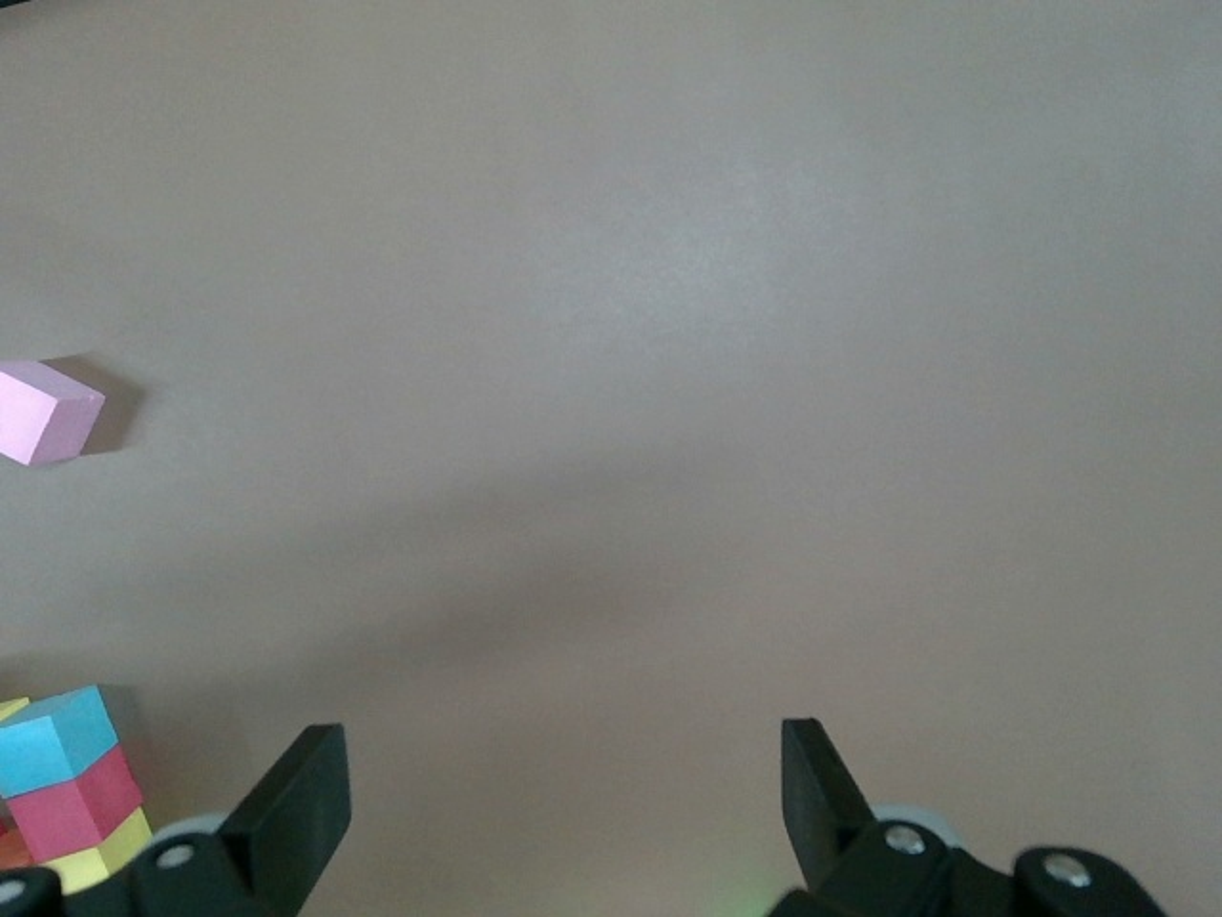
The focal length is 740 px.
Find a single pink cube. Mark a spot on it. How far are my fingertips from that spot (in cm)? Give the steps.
Where the fingertips would meet: pixel (566, 730), depth ≈ 16.4 cm
Single pink cube: pixel (46, 411), depth ≈ 56.3 cm
Forward = object depth − fingertip depth = 56.3 − 16.4 = 39.9 cm
Right of the fingertips ≈ -42.7 cm
Down from the fingertips ≈ -9.8 cm
Total distance = √(forward² + right² + down²) = √(39.9² + (-42.7)² + (-9.8)²) = 59.3 cm
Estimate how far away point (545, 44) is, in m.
0.594
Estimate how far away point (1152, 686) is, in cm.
67.8
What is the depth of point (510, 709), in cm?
66.9
